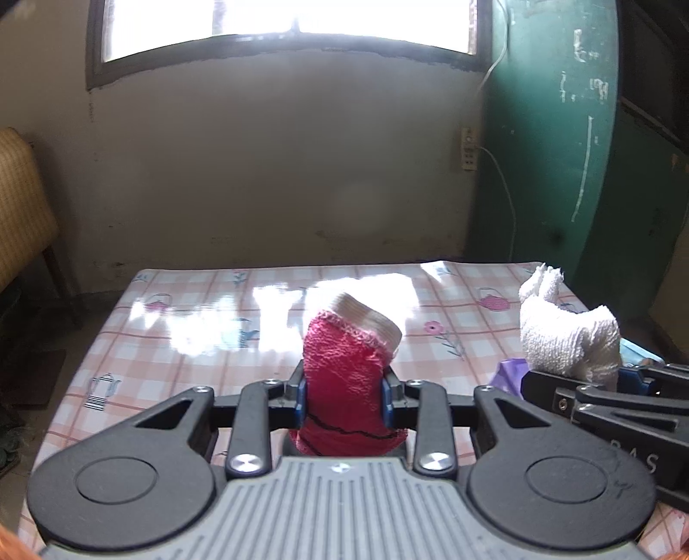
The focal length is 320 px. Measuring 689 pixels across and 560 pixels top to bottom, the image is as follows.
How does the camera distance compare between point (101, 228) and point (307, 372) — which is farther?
point (101, 228)

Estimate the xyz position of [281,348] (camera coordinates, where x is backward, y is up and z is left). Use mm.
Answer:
(-421, -72, 83)

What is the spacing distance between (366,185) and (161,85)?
2.598 feet

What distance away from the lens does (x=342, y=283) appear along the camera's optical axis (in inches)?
21.66

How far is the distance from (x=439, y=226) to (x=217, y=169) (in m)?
0.86

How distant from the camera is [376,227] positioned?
119.0cm

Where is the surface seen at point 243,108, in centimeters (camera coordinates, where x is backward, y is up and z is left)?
(-85.2, 58.3, 31.4)

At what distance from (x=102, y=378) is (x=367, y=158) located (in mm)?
991

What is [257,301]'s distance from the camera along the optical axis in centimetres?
50.0

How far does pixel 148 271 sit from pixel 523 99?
114.6 cm

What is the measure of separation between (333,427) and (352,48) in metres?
1.09

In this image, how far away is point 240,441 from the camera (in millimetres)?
70

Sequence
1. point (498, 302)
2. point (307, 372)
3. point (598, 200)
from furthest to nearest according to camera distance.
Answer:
1. point (598, 200)
2. point (498, 302)
3. point (307, 372)

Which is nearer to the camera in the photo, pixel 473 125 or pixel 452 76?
pixel 452 76

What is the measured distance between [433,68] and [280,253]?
2.891 ft

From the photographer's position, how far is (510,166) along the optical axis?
3.047ft

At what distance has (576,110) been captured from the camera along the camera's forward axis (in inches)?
22.91

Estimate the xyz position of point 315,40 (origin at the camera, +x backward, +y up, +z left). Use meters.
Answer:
(-0.776, 0.797, 0.091)

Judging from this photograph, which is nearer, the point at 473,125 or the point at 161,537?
the point at 161,537

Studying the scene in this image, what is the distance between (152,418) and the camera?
7.4 centimetres

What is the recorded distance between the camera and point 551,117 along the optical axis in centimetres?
68.4

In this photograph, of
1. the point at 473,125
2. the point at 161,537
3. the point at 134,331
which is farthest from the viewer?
the point at 473,125

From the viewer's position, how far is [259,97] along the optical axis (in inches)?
33.21
